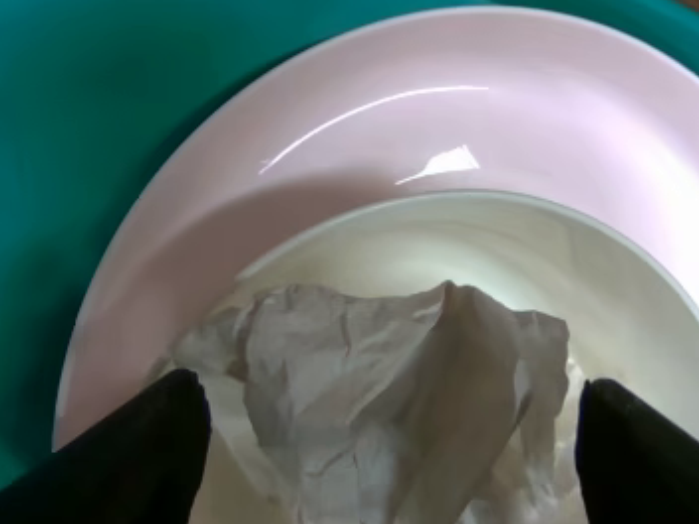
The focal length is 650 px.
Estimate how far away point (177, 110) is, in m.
0.146
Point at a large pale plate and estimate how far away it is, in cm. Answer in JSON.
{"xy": [493, 96], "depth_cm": 14.7}
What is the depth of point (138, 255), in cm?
12.7
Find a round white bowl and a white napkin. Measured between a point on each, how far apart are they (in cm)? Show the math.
Round white bowl: at (505, 243), depth: about 15.0 cm
White napkin: at (386, 399), depth: about 9.3 cm
Difference across the image: about 3.2 cm
Depth difference = 15.0 - 9.3 = 5.7 cm
Distance = sqrt(difference across the image^2 + depth difference^2) = sqrt(3.2^2 + 5.7^2) = 6.5 cm
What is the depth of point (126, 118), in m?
0.143
